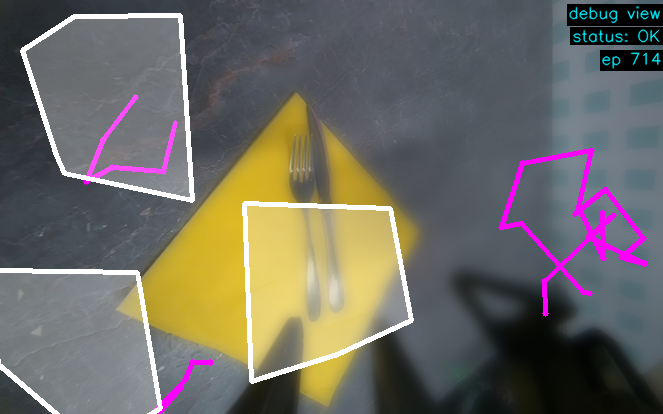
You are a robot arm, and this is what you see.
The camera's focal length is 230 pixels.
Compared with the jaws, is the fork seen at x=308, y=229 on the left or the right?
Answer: left
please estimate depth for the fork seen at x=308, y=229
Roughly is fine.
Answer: 22 cm
